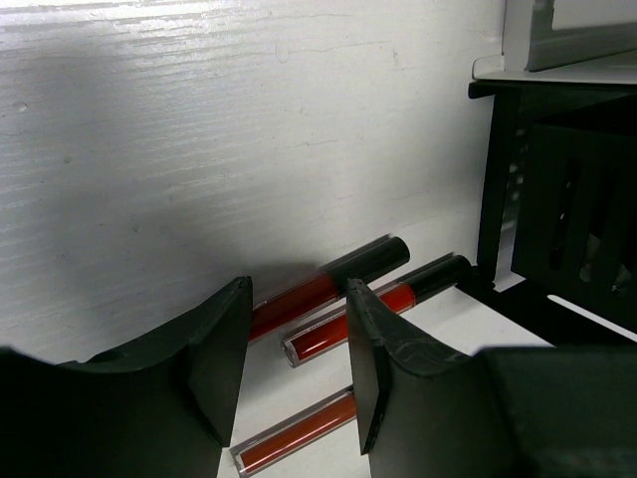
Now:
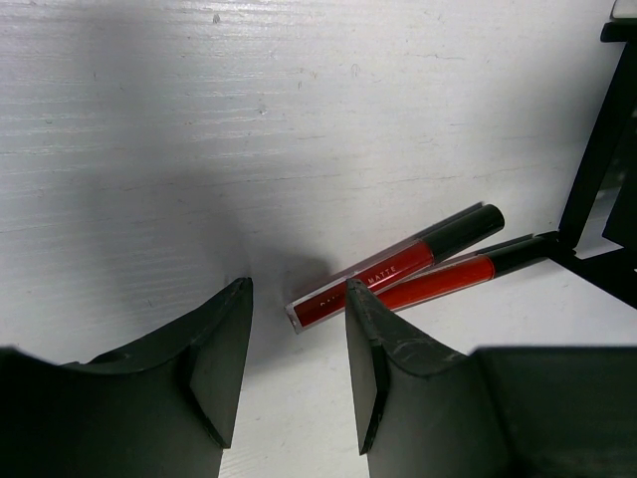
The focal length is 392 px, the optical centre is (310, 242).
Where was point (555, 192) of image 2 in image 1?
[464, 232]
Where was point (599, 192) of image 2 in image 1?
[502, 226]
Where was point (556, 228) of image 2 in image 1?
[474, 262]
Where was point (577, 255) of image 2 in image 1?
[496, 288]
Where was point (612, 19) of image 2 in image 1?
[474, 79]
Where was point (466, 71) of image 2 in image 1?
[341, 149]
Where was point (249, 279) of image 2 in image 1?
on the gripper
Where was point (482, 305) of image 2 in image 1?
hidden
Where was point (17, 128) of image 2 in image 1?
out of view
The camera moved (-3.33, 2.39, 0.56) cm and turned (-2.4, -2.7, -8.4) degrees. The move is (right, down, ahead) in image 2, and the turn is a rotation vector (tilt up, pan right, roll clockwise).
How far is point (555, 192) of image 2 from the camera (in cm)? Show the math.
In image 1: (464, 232)
Lens distortion: small
Without the rotation = (464, 232) rotated by (2.4, 2.7, 8.4) degrees = (487, 240)
Disparity in x = 487 - 555 = -68 px
Pixels from centre = 487 - 310 = 177 px
Depth = (focal length * move right - pixels from centre * move ahead) / disparity = (392 * (-3.33) - 177 * 0.56) / (-68) = (-1305.36 - 99.12) / (-68) = -1404.48 / (-68) = 20.7 cm
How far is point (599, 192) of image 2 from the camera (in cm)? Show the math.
In image 1: (502, 226)
Lens distortion: small
Without the rotation = (502, 226) rotated by (2.4, 2.7, 8.4) degrees = (527, 239)
Disparity in x = 527 - 599 = -72 px
Pixels from centre = 527 - 310 = 217 px
Depth = (focal length * move right - pixels from centre * move ahead) / disparity = (392 * (-3.33) - 217 * 0.56) / (-72) = (-1305.36 - 121.52) / (-72) = -1426.88 / (-72) = 19.8 cm
